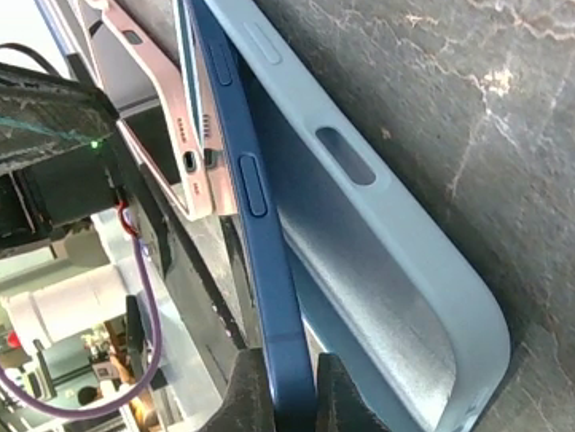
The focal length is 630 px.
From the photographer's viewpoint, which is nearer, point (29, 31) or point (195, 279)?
point (195, 279)

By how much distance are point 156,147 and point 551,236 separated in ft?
0.820

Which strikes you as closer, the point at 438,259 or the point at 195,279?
the point at 438,259

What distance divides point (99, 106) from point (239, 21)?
0.153ft

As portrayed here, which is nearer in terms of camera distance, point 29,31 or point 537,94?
point 537,94

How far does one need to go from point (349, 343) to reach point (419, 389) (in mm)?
31

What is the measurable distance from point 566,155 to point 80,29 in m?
0.455

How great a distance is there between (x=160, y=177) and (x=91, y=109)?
19.6cm

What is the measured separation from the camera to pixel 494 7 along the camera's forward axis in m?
0.097

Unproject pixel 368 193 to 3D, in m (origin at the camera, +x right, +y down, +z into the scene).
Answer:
(0.016, -0.004, 0.126)

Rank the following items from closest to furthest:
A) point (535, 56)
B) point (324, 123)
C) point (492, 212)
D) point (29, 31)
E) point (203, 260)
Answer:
point (535, 56)
point (492, 212)
point (324, 123)
point (203, 260)
point (29, 31)

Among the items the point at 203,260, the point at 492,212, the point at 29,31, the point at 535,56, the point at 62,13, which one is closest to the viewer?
the point at 535,56

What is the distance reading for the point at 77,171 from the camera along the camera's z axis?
1.521 feet

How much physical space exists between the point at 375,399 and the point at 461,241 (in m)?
0.068

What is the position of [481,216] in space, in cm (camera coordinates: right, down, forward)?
(3.6, 0.0, 11.6)

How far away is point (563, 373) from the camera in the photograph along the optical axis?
0.109m

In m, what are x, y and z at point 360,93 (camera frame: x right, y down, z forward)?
(0.016, -0.027, 0.141)

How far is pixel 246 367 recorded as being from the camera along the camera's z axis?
0.127m

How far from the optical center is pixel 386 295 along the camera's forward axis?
0.151 metres

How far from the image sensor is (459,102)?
112 millimetres

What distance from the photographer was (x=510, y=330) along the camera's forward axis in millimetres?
119

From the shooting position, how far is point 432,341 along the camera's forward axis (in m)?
0.138

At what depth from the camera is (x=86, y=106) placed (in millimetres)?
132
